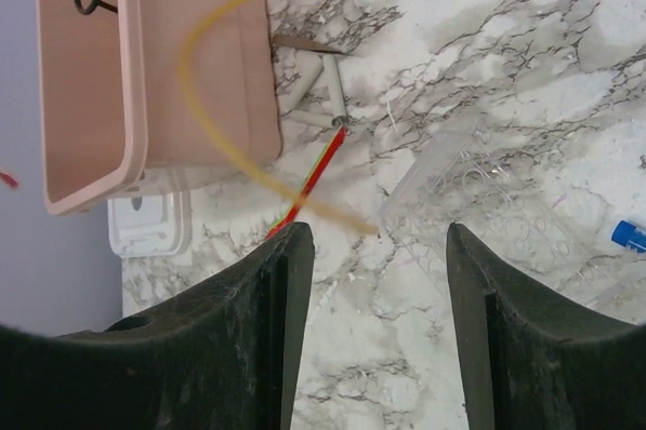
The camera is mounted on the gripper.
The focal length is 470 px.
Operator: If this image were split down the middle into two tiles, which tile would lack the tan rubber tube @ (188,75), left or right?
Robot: right
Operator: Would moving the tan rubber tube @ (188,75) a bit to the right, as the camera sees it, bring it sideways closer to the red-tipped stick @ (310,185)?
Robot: yes
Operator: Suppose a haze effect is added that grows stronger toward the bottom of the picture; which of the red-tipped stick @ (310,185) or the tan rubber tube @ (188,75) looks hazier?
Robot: the red-tipped stick
